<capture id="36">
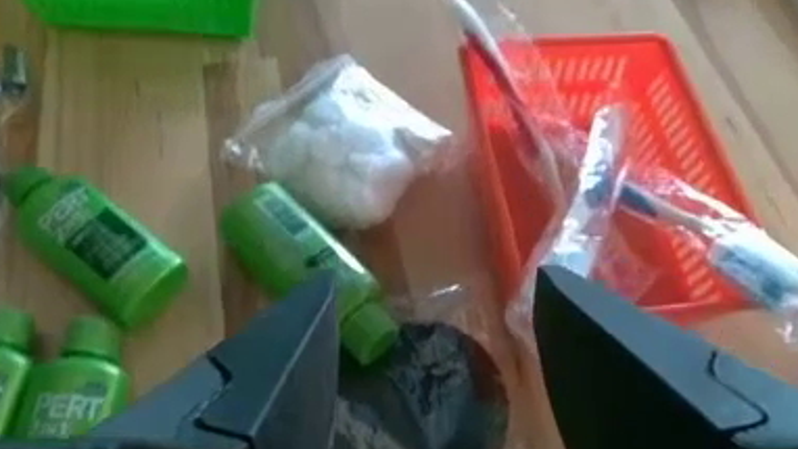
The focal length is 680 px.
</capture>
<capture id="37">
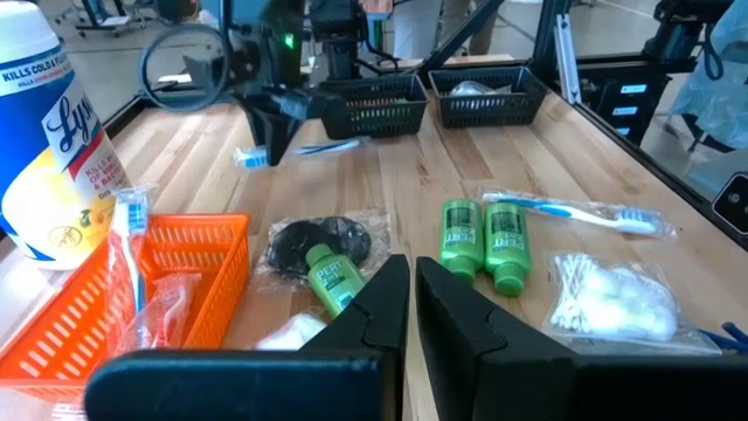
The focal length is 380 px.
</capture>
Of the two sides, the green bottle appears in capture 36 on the left.
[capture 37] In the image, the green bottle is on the right.
